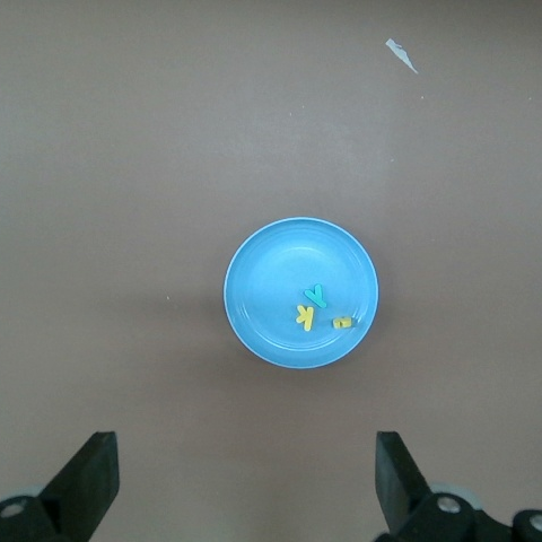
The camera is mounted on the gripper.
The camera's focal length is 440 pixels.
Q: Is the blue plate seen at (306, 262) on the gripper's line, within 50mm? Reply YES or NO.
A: NO.
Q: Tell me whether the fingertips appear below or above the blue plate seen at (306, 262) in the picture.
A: Below.
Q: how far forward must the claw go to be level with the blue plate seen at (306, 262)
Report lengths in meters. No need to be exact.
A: 0.42m.
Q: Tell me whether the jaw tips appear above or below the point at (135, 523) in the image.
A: Above.
